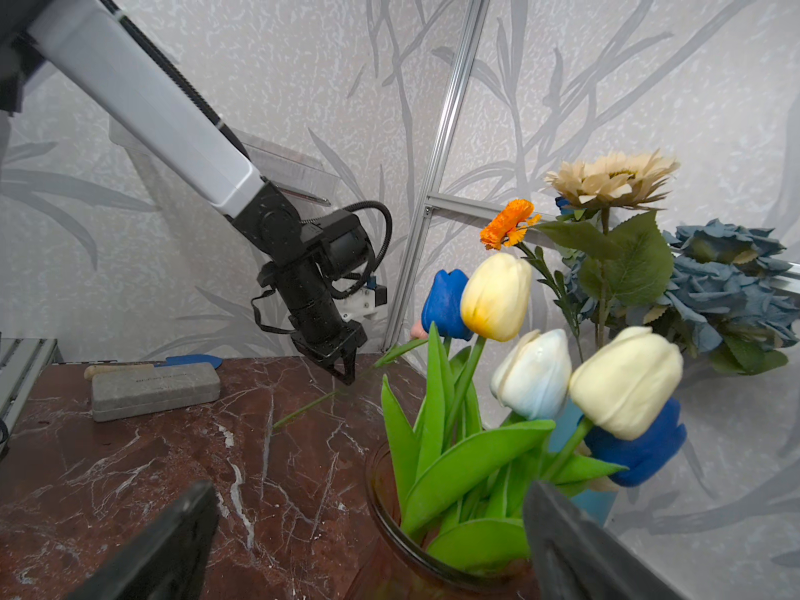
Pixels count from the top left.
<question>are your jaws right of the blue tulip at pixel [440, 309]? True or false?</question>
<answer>false</answer>
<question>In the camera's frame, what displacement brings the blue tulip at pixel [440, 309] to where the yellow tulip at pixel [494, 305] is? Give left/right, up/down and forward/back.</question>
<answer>right by 2.3 cm / up by 0.2 cm / back by 2.3 cm</answer>
